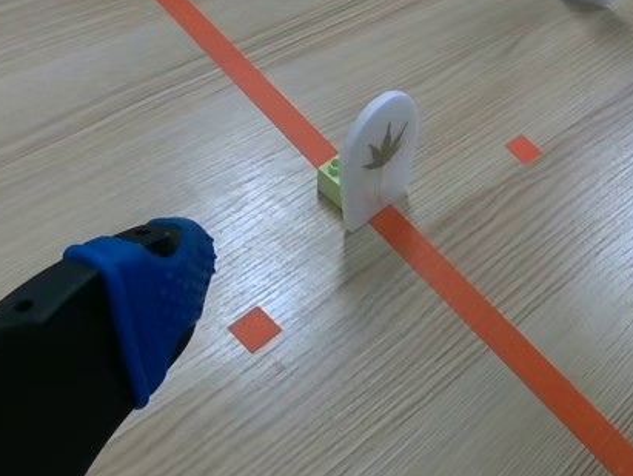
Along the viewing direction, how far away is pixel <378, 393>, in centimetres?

30.1 cm

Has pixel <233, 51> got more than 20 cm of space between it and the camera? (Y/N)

Y

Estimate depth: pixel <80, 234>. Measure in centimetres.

34.3 cm

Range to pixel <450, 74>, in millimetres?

426 mm

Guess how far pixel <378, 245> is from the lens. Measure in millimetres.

347 mm

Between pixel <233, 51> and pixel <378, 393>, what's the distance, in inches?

10.1 in

